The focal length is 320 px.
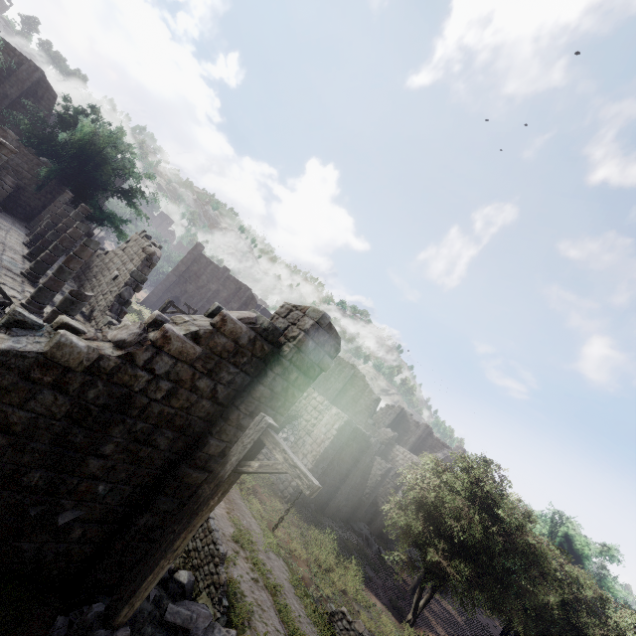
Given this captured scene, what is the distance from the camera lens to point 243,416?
684 cm

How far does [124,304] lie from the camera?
583 inches

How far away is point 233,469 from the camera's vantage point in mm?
4938

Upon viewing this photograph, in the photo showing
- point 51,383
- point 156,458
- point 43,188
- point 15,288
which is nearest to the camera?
point 51,383

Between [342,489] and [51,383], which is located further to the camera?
[342,489]

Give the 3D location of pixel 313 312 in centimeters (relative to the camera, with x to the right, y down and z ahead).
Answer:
(-10, -12, 727)

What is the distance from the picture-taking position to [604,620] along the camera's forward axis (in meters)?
16.5

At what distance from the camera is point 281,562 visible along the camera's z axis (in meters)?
11.9

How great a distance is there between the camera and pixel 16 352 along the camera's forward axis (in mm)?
4191

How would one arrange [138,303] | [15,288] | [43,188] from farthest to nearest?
1. [138,303]
2. [43,188]
3. [15,288]

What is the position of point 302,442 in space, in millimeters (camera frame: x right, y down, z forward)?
(-953, 7715, 19672)

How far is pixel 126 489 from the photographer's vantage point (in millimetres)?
6020

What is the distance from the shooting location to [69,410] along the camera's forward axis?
16.0ft

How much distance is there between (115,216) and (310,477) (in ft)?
108

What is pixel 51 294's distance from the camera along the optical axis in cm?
1163

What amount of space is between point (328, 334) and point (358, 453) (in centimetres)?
1718

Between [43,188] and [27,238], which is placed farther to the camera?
[43,188]

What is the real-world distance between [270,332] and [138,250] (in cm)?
1352

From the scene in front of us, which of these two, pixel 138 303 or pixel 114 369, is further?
pixel 138 303

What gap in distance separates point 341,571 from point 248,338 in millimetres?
14112

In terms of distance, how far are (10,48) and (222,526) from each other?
46.5m

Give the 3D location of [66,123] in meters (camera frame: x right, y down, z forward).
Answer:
(-21.53, -16.60, 27.17)

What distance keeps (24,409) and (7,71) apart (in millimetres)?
44646
